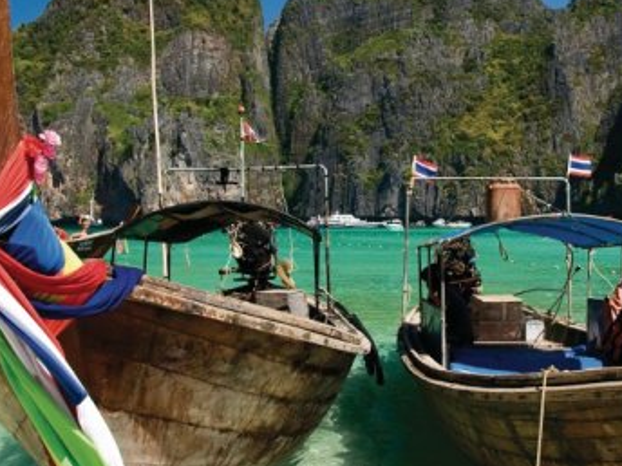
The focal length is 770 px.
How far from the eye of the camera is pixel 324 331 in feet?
19.0

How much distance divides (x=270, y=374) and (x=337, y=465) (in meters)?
2.88

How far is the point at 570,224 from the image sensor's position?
7.16m

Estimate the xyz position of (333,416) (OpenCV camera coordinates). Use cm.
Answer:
(33, 233, 987)

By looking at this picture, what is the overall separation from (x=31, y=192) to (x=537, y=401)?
3026mm

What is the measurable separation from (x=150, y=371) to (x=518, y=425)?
2316 mm

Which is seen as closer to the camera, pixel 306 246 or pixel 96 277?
pixel 96 277

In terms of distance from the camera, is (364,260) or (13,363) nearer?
(13,363)

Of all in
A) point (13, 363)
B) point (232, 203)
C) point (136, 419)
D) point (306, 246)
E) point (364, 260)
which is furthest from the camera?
point (306, 246)

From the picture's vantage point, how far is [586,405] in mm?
4135

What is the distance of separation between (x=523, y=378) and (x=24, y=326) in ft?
10.1

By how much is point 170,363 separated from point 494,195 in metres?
4.76

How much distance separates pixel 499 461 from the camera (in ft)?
18.0

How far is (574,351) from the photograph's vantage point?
831cm

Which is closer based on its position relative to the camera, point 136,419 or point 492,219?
point 136,419

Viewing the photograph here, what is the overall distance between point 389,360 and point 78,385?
1042cm

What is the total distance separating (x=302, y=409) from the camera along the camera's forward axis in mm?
6390

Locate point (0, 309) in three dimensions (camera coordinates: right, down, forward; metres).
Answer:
(-1.21, 0.30, 3.19)

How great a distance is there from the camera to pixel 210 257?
156 ft

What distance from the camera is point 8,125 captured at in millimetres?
3168

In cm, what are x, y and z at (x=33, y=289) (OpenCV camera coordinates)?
(-118, 24, 346)

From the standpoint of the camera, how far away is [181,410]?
4.94 metres

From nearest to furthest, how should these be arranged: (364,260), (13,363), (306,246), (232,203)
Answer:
1. (13,363)
2. (232,203)
3. (364,260)
4. (306,246)
